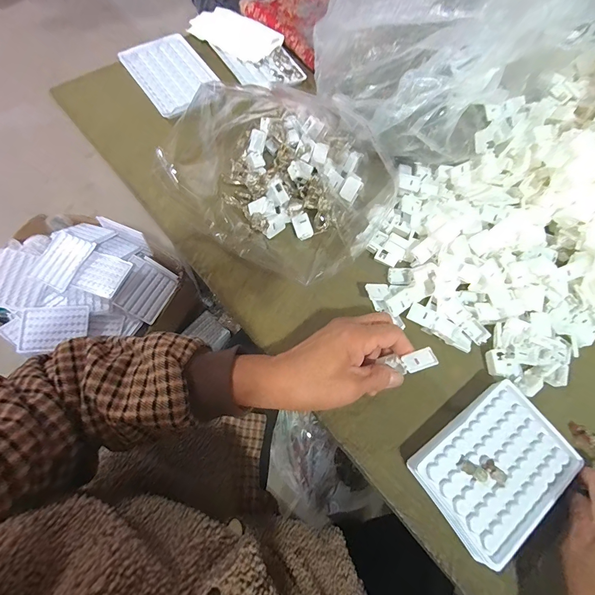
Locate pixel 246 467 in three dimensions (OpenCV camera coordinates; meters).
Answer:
(-0.067, 0.220, 0.429)

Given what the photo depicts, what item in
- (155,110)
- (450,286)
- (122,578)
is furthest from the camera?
(155,110)

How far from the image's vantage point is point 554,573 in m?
0.282

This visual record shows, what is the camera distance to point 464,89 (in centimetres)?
33.6

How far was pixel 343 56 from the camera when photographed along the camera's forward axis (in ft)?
1.275

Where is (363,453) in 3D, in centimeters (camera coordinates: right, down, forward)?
(6.2, 14.7, 31.0)

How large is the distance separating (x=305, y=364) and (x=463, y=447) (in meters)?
0.164

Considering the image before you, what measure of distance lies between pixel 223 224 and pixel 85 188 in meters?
1.221

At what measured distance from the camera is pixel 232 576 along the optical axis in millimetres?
224

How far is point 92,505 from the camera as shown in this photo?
0.225m

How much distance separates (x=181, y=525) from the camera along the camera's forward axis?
0.249 meters

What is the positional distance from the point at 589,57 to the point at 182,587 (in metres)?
0.706

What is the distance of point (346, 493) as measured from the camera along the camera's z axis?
28.22 inches

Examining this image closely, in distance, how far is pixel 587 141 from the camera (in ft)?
1.200

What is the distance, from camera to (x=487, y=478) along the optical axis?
0.940 ft

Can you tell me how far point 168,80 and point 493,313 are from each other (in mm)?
502

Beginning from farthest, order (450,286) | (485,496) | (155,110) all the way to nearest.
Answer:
(155,110) → (450,286) → (485,496)

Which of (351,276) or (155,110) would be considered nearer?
(351,276)

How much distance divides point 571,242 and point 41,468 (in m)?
0.564

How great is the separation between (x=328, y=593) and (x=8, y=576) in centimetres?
35.6

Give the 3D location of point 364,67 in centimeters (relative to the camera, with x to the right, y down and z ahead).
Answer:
(7.7, -26.4, 37.8)

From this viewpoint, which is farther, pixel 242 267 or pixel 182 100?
pixel 182 100
